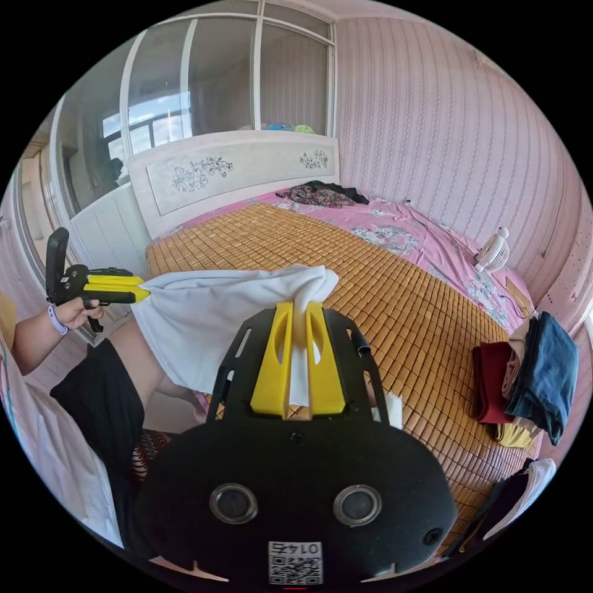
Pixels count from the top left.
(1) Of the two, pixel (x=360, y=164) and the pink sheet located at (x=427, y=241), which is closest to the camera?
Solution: The pink sheet located at (x=427, y=241)
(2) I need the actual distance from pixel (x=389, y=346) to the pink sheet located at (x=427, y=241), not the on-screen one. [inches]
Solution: 37.0 inches
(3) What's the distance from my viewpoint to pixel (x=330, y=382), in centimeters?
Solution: 6.7 centimeters
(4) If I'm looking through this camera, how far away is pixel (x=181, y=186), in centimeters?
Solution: 88.4 centimeters
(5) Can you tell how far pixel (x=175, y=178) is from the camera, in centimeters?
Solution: 81.7 centimeters
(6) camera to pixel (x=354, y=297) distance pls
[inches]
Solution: 22.7 inches
